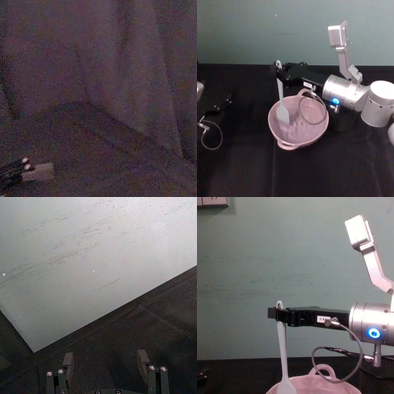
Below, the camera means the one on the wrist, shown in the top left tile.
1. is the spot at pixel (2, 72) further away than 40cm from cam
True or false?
true
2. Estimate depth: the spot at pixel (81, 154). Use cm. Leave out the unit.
62.4
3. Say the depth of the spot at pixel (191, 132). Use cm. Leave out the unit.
89.0
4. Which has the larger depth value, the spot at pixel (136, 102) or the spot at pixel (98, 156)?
spot at pixel (136, 102)
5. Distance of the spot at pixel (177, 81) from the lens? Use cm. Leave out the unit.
84.9
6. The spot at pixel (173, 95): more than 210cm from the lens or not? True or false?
false
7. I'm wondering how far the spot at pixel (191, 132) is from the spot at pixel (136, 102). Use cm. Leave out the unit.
16.2
